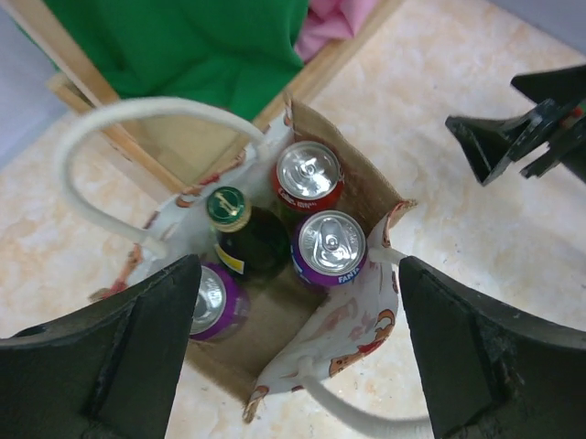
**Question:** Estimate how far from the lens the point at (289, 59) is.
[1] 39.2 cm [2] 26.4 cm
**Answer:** 1

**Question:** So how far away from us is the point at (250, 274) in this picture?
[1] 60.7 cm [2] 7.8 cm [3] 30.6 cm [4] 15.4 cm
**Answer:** 3

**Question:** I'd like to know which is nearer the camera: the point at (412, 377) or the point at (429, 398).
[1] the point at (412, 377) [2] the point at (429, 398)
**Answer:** 2

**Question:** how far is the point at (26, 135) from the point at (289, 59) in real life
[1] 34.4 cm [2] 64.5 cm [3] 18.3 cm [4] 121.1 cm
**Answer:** 1

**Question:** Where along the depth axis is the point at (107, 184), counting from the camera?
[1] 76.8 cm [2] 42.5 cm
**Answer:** 2

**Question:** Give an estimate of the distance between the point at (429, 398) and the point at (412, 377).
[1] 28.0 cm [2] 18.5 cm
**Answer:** 1

